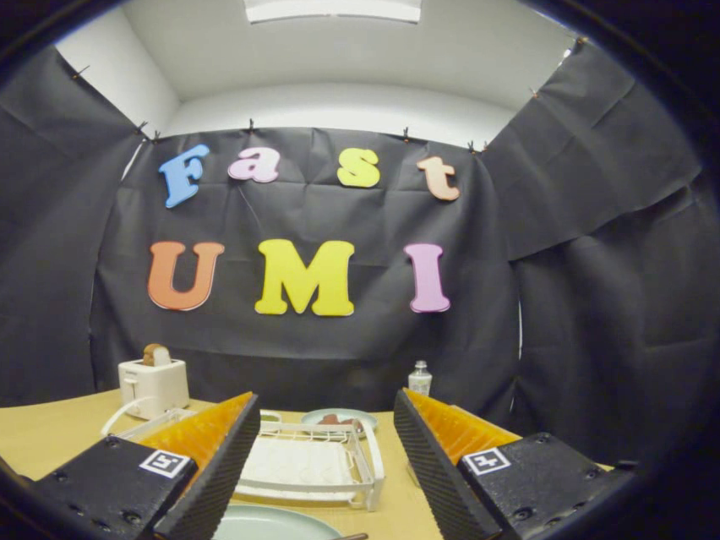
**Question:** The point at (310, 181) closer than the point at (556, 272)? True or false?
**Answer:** False.

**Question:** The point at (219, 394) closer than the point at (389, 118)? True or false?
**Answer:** True.

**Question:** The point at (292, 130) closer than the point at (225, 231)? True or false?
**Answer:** False.

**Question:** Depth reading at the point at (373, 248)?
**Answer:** Roughly 1.063 m.

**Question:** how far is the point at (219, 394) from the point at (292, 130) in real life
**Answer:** I get 1.365 m.

